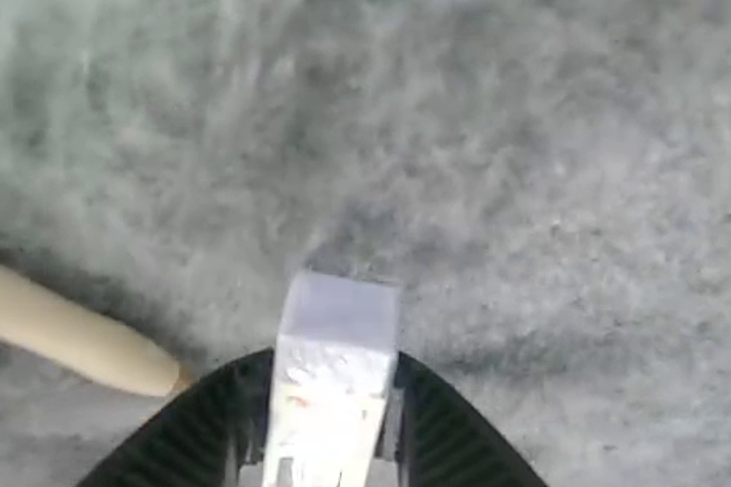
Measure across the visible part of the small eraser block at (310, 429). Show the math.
Real span ≈ 1.9 cm
Edges: (268, 422), (377, 441)
Span in pixels = sqrt((377 - 268)^2 + (441 - 422)^2) = 111 px
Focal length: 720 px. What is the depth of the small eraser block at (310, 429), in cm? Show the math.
Distance from the camera = focal length * real span / span in pixels = 720 * 1.9 / 111 = 12.3 cm
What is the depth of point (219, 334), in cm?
15.6
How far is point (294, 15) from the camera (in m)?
0.122
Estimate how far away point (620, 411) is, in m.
0.176
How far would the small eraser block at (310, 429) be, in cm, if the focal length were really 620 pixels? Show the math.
Distance from the camera = focal length * real span / span in pixels = 620 * 1.9 / 111 = 10.6 cm
